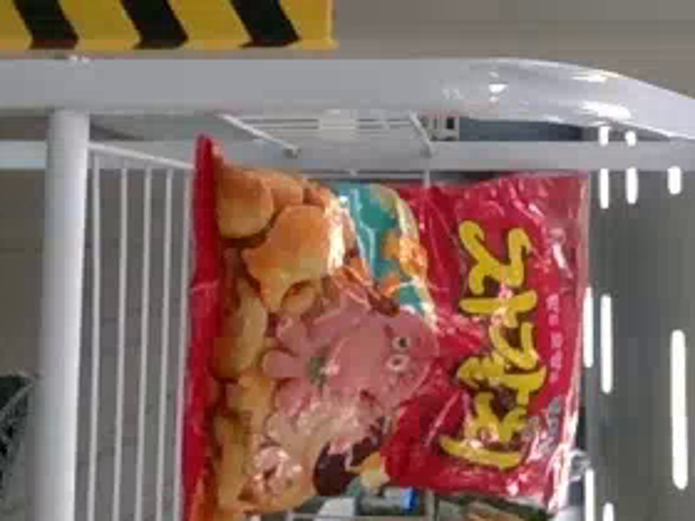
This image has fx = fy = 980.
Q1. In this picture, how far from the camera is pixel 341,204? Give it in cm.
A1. The depth of pixel 341,204 is 44.2 cm.

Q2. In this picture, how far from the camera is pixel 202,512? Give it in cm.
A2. The depth of pixel 202,512 is 43.7 cm.

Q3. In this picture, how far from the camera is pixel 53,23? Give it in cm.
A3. The depth of pixel 53,23 is 162.7 cm.

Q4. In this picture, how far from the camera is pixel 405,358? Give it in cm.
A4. The depth of pixel 405,358 is 44.3 cm.

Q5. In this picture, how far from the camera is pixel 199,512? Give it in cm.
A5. The depth of pixel 199,512 is 43.6 cm.

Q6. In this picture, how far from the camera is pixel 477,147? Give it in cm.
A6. The depth of pixel 477,147 is 51.9 cm.

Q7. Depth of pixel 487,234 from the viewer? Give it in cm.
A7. Seen from the camera, pixel 487,234 lies at a depth of 47.4 cm.

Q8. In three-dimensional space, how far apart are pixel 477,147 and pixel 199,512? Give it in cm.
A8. Pixel 199,512 lies at a distance from pixel 477,147 of about 22.8 cm.

